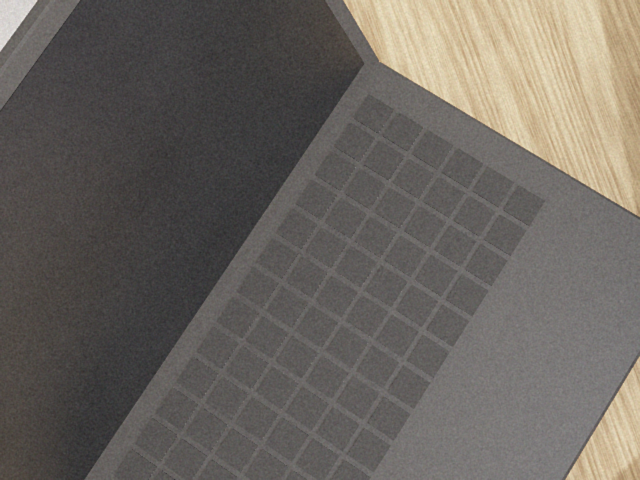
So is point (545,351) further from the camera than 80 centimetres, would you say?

no

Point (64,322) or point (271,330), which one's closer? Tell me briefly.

The closer one is point (64,322).

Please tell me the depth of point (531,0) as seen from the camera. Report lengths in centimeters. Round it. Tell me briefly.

Around 47 centimetres.

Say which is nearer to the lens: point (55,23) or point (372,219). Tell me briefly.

That would be point (55,23).

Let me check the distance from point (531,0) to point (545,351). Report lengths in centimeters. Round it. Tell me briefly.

About 20 centimetres apart.

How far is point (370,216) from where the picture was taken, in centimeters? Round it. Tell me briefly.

It's roughly 44 centimetres from the lens.

